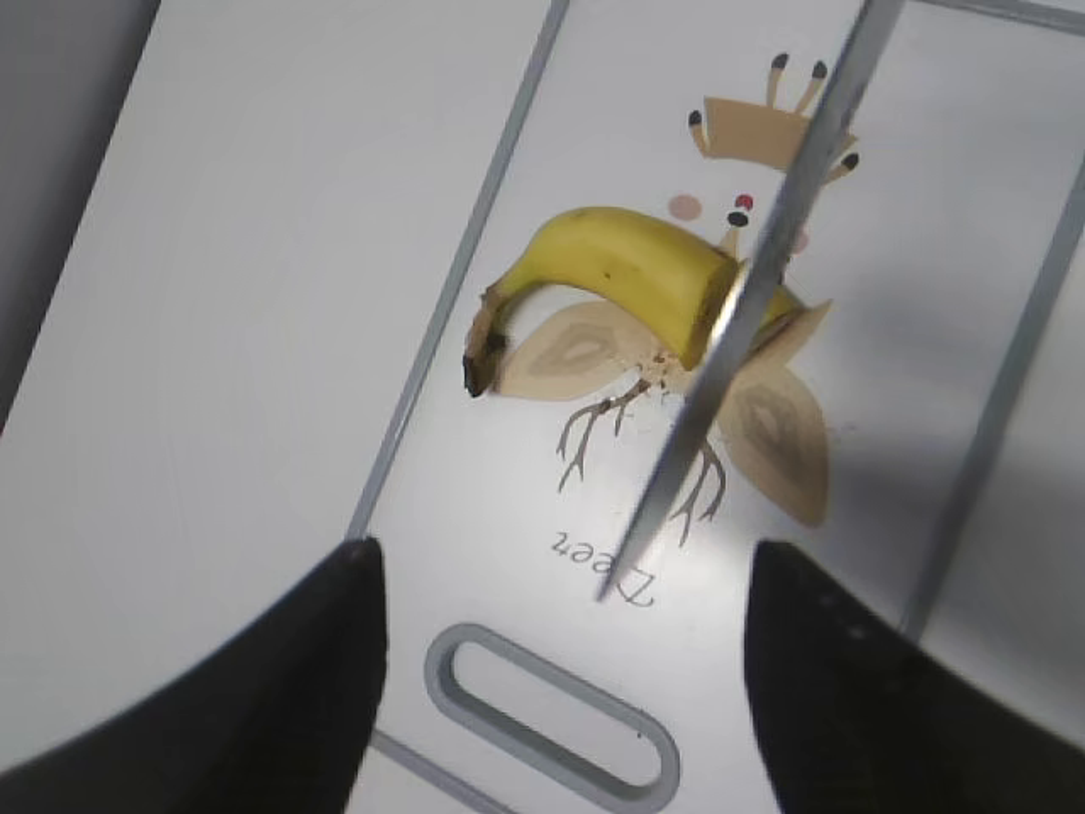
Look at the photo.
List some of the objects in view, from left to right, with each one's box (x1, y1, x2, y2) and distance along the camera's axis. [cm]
1. white cutting board: [371, 0, 1085, 814], 30.8 cm
2. yellow banana: [463, 207, 804, 397], 30.3 cm

